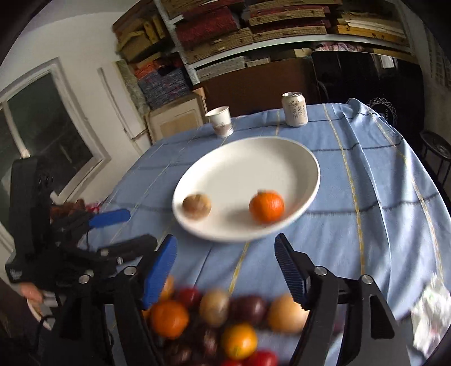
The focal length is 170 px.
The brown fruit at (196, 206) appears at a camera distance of 25.6 centimetres.
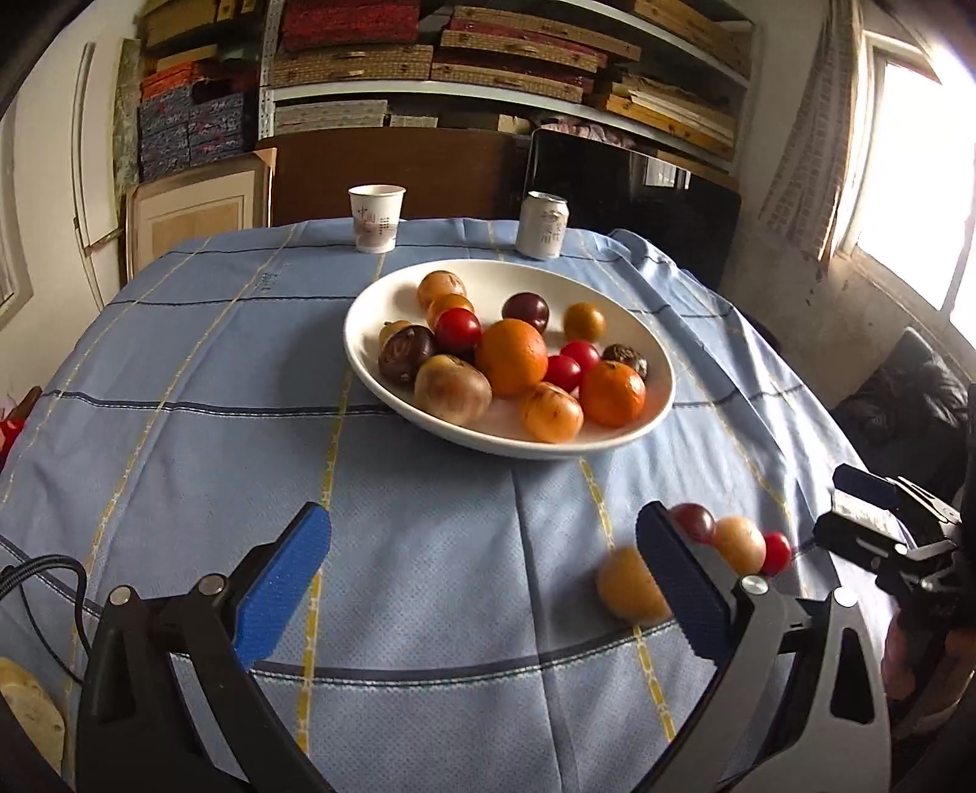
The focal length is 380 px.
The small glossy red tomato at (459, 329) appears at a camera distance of 23.7 centimetres.
